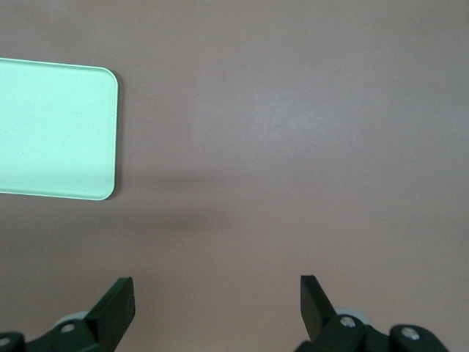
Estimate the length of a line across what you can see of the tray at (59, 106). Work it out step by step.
Real size ≈ 26.6 cm
Opposite edges: (54, 196), (59, 64)
Apparent size = √((59 - 54)² + (196 - 64)²) = 132 px
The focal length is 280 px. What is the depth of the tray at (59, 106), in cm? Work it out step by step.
Distance from the camera = focal length × real size / apparent size = 280 × 26.6 / 132 = 56.4 cm
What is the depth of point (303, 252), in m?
0.610
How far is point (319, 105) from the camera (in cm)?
57.3
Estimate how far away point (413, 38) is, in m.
0.558
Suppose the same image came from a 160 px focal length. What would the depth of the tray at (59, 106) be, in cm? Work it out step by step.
Distance from the camera = focal length × real size / apparent size = 160 × 26.6 / 132 = 32.2 cm
